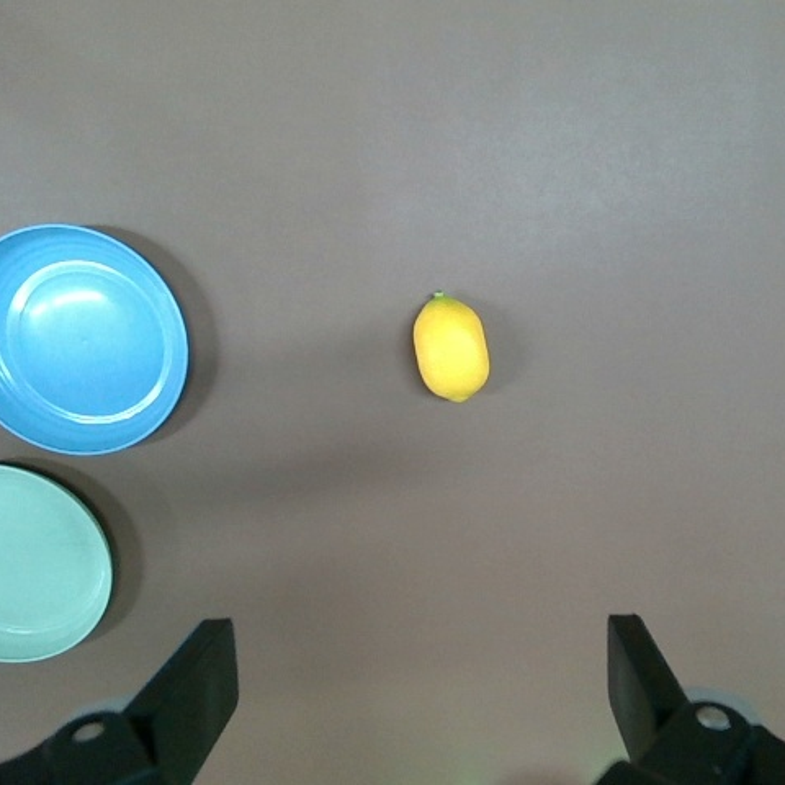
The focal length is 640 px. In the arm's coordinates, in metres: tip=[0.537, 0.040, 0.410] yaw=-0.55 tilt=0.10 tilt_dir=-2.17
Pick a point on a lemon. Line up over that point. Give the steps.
Lemon: pixel (452, 352)
Spot straight below the gripper: (449, 376)
Error right in the picture ≈ 0.002 m
Error up in the picture ≈ 0.020 m
Picture right, in the arm's axes = (cos(yaw), sin(yaw)) = (cos(-0.55), sin(-0.55)) = (0.853, -0.523)
Picture up, in the arm's axes = (-sin(yaw), cos(yaw)) = (0.523, 0.853)
Move = error right · picture right + error up · picture up = 0.002 · (0.853, -0.523) + 0.020 · (0.523, 0.853) = (0.012, 0.016) m
Goal = tip + move = (0.537, 0.040) + (0.012, 0.016) = (0.549, 0.056) m
Distance to move = √(0.012² + 0.016²) = 0.02000 m
Lined up already (within 0.02 m)? 0.02000 ≥ 0.02, so no
